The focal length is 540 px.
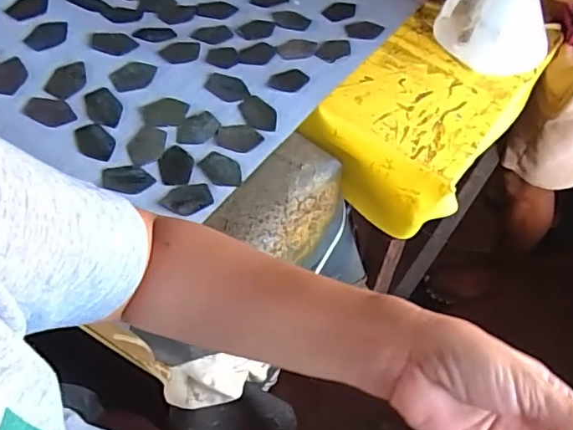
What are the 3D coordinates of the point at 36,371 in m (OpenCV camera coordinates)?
(-0.116, 0.073, 0.249)

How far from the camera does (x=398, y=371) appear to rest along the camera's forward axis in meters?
0.276

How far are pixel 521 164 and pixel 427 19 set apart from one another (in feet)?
1.188

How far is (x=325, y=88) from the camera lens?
70.2 cm

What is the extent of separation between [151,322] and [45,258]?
12.5cm

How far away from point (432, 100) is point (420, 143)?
8.1cm

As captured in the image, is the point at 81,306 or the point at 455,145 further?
the point at 455,145

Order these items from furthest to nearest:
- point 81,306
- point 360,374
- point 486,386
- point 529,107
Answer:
point 529,107
point 81,306
point 360,374
point 486,386

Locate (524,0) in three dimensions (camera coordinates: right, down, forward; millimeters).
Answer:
(310, -277, 707)

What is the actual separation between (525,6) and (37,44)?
62.1 centimetres

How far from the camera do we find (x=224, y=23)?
0.775 metres

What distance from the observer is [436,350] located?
0.891ft

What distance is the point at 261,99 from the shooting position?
67.9cm

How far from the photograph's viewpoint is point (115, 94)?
660 millimetres

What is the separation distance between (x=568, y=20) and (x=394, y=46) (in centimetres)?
26.8

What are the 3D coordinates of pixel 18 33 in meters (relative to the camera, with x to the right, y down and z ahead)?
(-0.331, -0.223, 0.692)

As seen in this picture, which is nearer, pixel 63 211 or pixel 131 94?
pixel 63 211

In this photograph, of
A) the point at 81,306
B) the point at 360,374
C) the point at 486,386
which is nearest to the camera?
the point at 486,386

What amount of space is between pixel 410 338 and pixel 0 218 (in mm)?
206

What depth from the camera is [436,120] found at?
0.684m

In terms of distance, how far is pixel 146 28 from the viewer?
730mm

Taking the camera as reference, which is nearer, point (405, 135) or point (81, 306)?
point (81, 306)

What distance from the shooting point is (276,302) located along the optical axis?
12.65 inches
